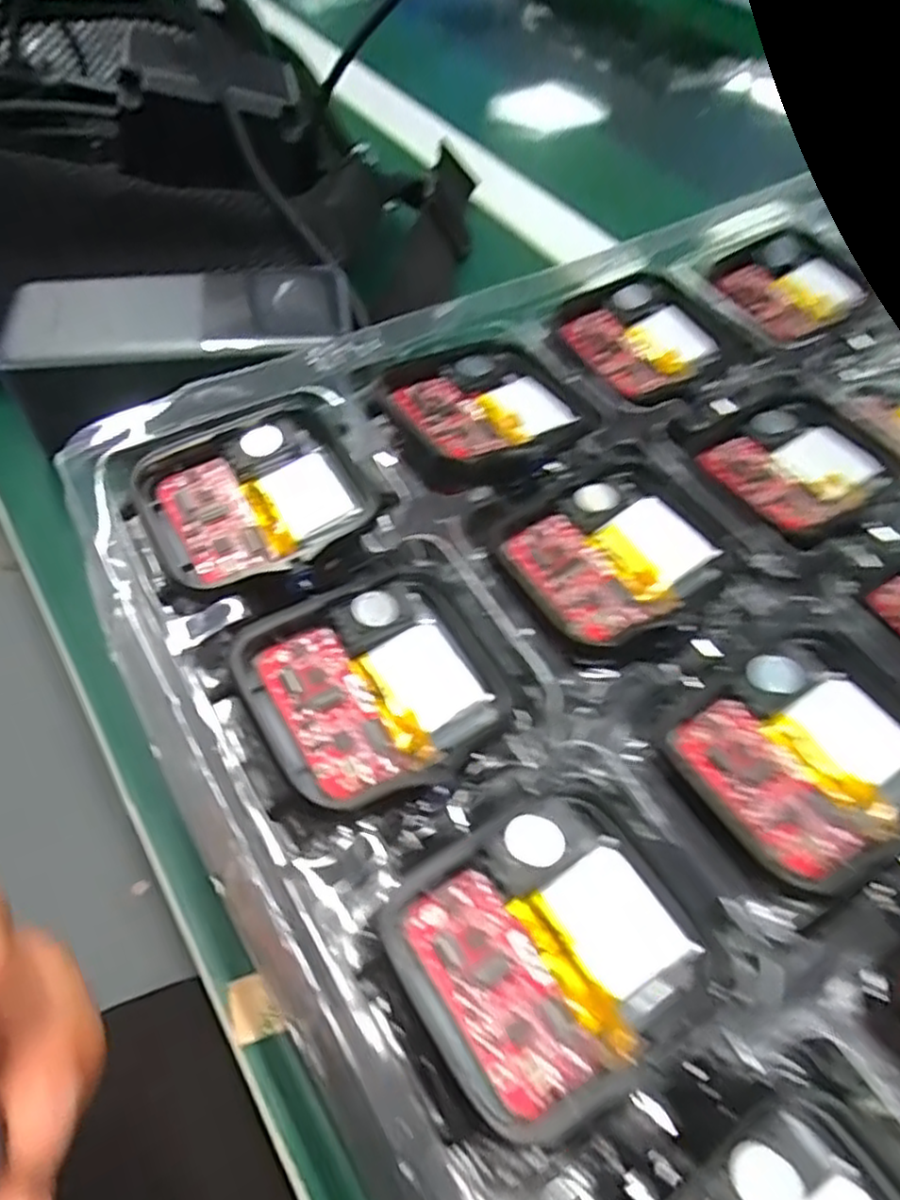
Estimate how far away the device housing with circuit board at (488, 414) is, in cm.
16.7
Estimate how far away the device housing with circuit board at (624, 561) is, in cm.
14.8
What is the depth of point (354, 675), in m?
0.121
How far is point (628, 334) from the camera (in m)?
0.186
